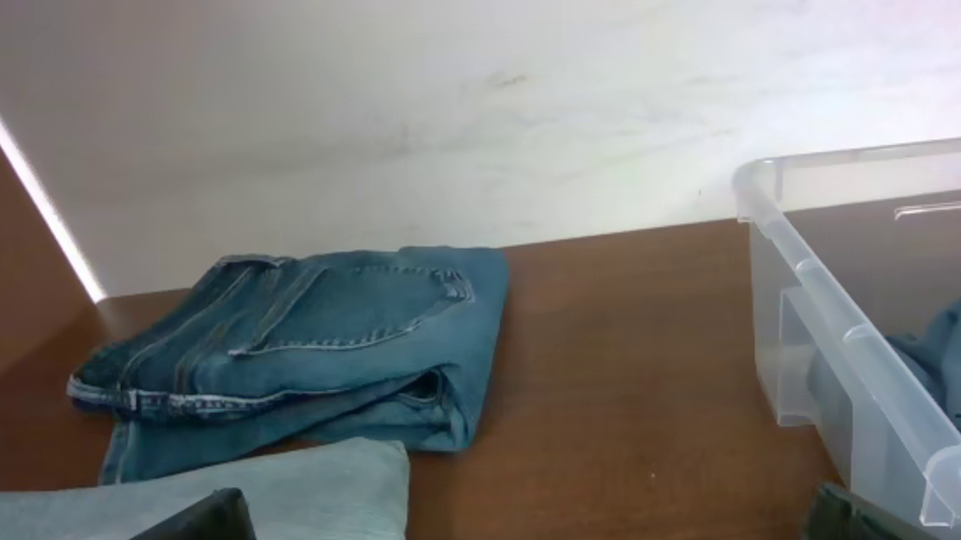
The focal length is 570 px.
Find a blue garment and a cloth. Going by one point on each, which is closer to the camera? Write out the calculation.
Blue garment: pixel (327, 348), depth ≈ 37.5 cm
Cloth: pixel (324, 491), depth ≈ 28.1 cm
Compare the depths: 28.1 < 37.5
Closer to the camera: cloth
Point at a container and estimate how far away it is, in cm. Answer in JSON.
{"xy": [893, 228], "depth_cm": 34.7}
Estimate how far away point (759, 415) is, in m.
0.347
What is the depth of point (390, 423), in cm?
36.2
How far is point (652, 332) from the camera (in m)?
0.443
